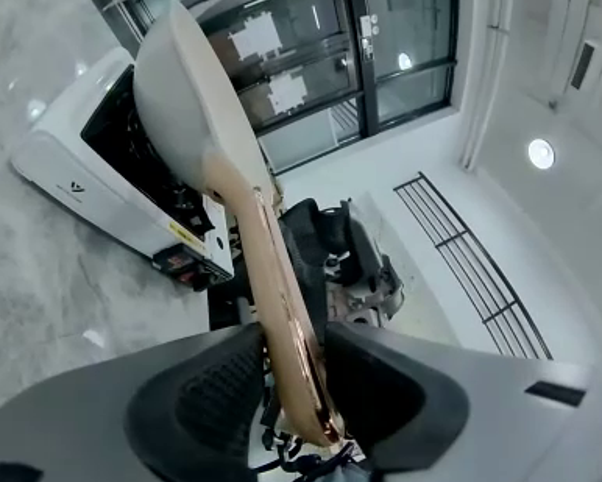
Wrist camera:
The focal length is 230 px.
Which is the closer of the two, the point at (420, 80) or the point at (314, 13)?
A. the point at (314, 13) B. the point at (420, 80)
A
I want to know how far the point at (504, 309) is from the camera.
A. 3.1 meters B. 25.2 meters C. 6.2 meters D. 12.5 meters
A
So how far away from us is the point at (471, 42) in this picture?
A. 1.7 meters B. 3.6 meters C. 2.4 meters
C
